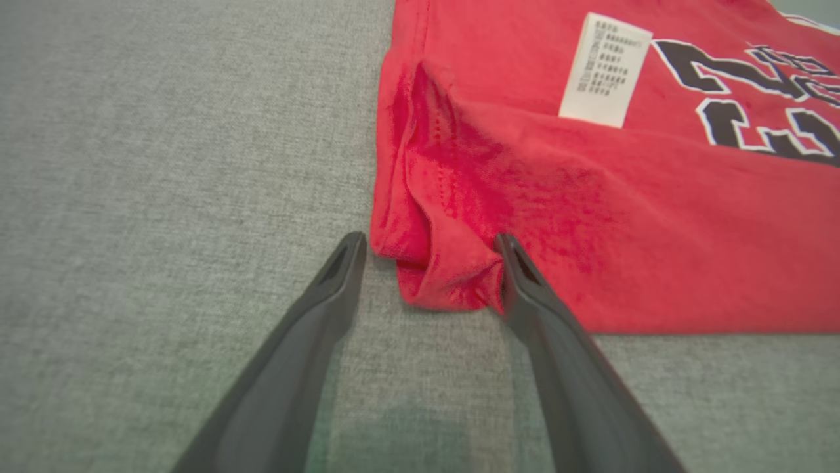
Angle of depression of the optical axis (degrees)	64 deg
